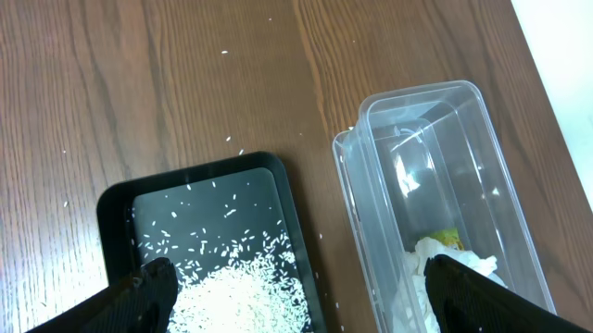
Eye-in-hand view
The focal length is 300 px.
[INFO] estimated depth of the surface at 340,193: 0.365 metres
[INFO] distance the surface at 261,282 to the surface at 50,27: 0.382 metres
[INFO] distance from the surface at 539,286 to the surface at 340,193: 0.212 metres
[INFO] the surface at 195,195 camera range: 0.336 metres
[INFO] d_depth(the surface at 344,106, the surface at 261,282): 0.059 metres
